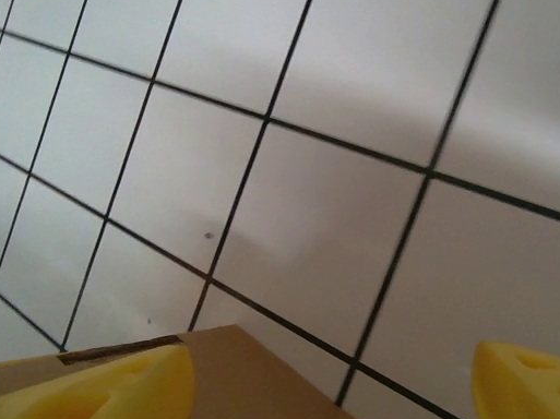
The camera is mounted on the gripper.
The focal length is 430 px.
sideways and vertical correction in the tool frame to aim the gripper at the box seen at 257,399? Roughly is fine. 1 in to the left and 3 in down
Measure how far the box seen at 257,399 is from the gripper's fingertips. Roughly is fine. roughly 4 in
